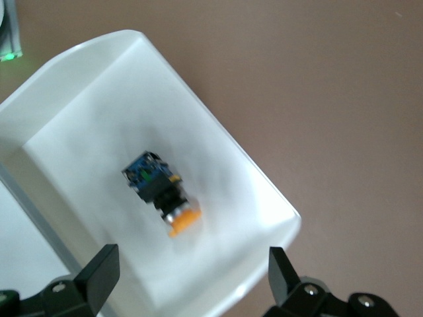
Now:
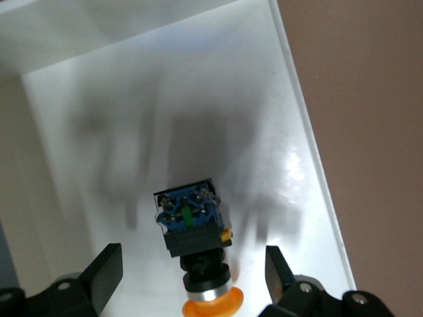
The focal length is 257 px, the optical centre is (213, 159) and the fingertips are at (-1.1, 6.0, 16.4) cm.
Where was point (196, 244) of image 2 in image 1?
[157, 189]
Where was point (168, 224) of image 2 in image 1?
[137, 185]
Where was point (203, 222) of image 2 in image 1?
[156, 174]
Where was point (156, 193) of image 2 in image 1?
[123, 171]
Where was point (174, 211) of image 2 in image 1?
[137, 176]
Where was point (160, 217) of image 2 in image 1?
[131, 184]
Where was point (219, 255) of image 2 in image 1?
[173, 190]
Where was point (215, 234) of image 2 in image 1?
[165, 178]
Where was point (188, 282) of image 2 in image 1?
[162, 213]
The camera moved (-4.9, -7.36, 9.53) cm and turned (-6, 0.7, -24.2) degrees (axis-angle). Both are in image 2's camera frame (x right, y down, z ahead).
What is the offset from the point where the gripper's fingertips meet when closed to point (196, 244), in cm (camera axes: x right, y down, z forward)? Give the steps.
Same point in image 1: (157, 189)
Lens distortion: small
Corrected for the turn = (157, 189) rotated by (6, -0.7, 24.2) degrees = (152, 137)
Parallax in y = 137 - 244 = -107 px
Pixels from centre = 137 - 159 = -22 px
Depth = (focal length · move down - pixels from centre · move ahead) / parallax = (257 · (-7.36) - (-22) · 9.53) / (-107) = (-1891.52 - (-209.66)) / (-107) = -1681.86 / (-107) = 15.7 cm
Right of the camera = (x - centre x) · depth / focal length = (196 - 213) · 15.7 / 257 = -1.0 cm
Down from the camera = (y - centre y) · depth / focal length = (244 - 159) · 15.7 / 257 = 5.2 cm
Offset = (right, down, depth) - fingertips = (-1.0, 5.2, 15.7) - (-1.1, 6.0, 16.4) = (0.1, -0.8, -0.7) cm
Is that point where the fingertips would close? yes
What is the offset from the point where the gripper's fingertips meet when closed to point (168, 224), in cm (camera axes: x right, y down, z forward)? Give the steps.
Same point in image 1: (137, 185)
Lens distortion: small
Corrected for the turn = (137, 185) rotated by (6, -0.7, 24.2) degrees = (135, 125)
Parallax in y = 125 - 224 = -99 px
Pixels from centre = 125 - 159 = -34 px
Depth = (focal length · move down - pixels from centre · move ahead) / parallax = (257 · (-7.36) - (-34) · 9.53) / (-99) = (-1891.52 - (-324.02)) / (-99) = -1567.5 / (-99) = 15.8 cm
Right of the camera = (x - centre x) · depth / focal length = (168 - 213) · 15.8 / 257 = -2.8 cm
Down from the camera = (y - centre y) · depth / focal length = (224 - 159) · 15.8 / 257 = 4.0 cm
Offset = (right, down, depth) - fingertips = (-2.8, 4.0, 15.8) - (-1.1, 6.0, 16.4) = (-1.7, -2.0, -0.6) cm
Is that point where the fingertips would close? no
